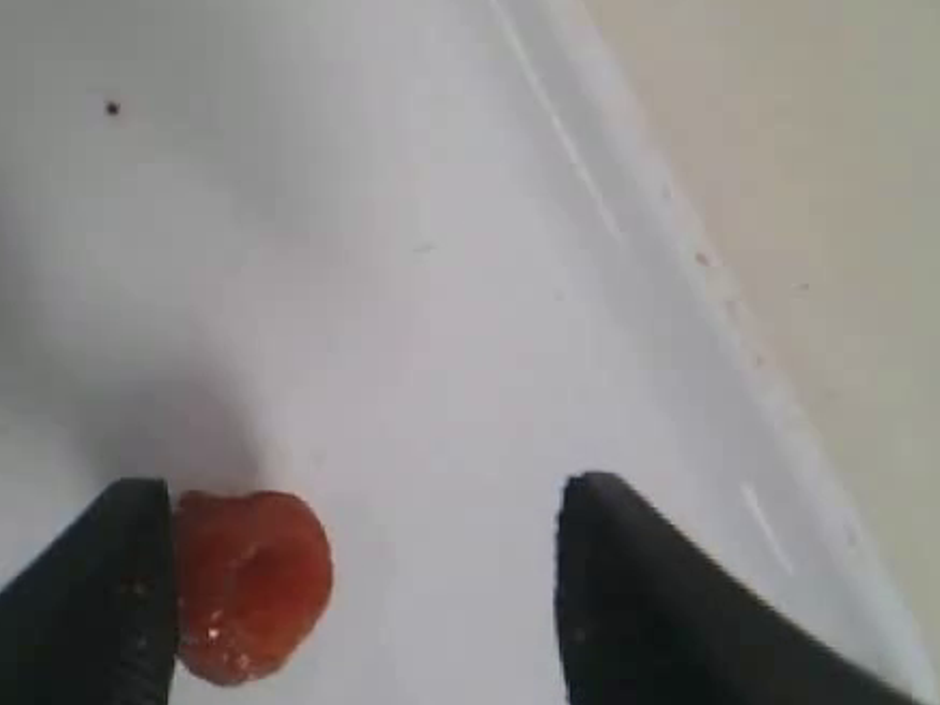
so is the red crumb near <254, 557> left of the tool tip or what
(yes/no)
Yes

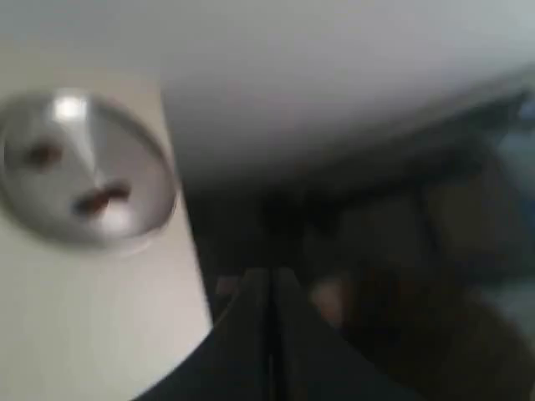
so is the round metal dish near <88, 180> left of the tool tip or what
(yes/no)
Yes

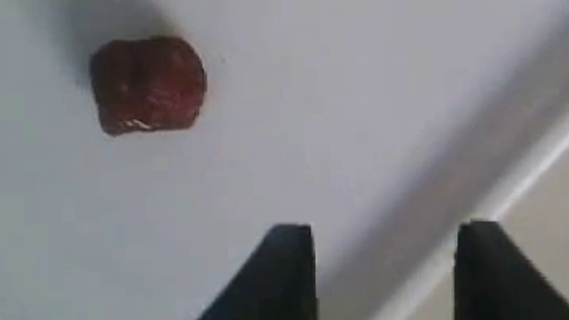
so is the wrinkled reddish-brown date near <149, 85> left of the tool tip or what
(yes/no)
Yes

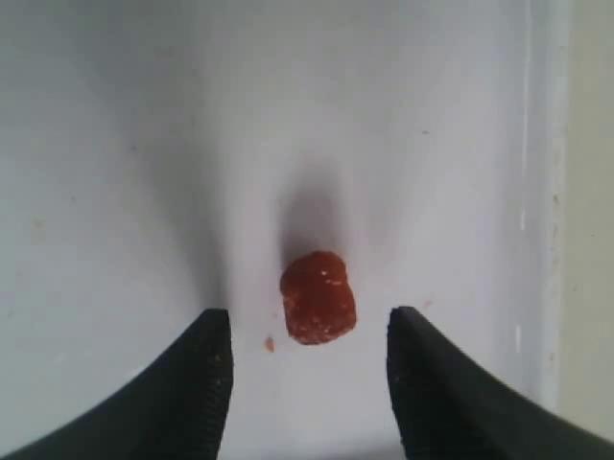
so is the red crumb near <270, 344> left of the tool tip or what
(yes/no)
Yes

